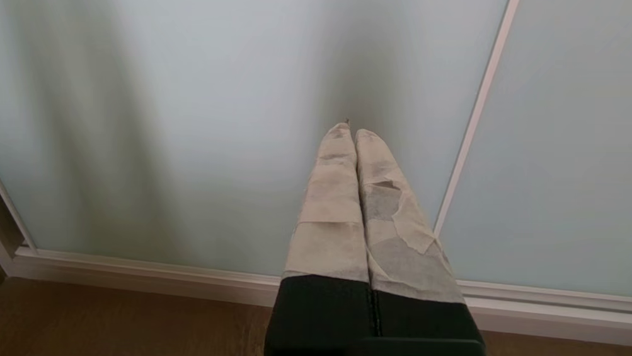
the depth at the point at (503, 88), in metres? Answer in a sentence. From where the picture was taken, the point at (503, 88) is about 0.550 metres away.
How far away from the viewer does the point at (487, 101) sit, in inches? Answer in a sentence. The point at (487, 101) has a depth from the camera of 22.2 inches.
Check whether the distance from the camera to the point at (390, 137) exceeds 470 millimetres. Yes
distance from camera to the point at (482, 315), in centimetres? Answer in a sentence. The point at (482, 315) sits 86.8 centimetres from the camera.
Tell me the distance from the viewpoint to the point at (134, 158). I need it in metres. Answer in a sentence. Measured from the camera, the point at (134, 158) is 0.696 metres away.
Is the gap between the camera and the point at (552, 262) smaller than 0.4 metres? No
